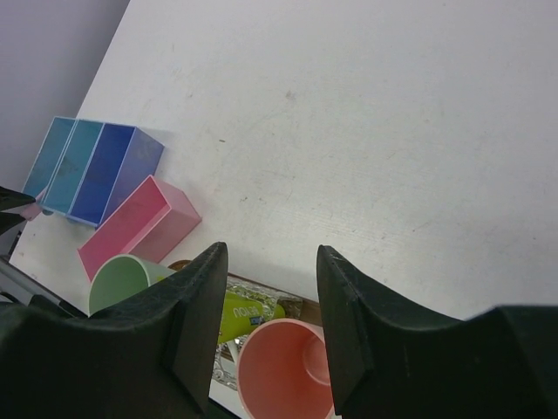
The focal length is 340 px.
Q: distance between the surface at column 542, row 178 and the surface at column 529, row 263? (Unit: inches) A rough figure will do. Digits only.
4
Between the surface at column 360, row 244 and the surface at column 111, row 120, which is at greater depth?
surface at column 111, row 120
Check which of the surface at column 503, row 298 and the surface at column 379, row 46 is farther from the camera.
surface at column 379, row 46
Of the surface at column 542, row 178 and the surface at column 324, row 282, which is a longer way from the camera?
surface at column 542, row 178
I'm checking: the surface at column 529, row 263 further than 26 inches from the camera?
No
